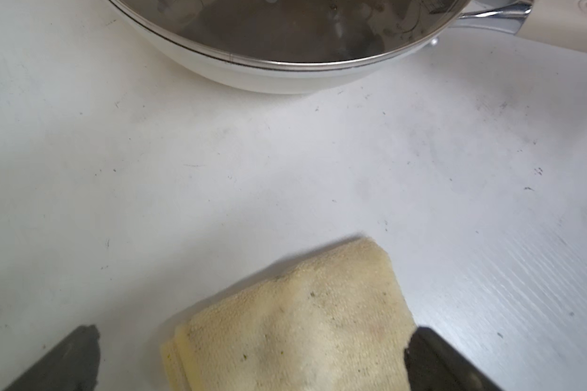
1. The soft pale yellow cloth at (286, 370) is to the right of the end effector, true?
yes
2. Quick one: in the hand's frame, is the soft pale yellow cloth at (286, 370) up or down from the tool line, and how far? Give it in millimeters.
down 89 mm
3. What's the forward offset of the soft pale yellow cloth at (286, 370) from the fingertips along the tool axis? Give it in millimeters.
~47 mm
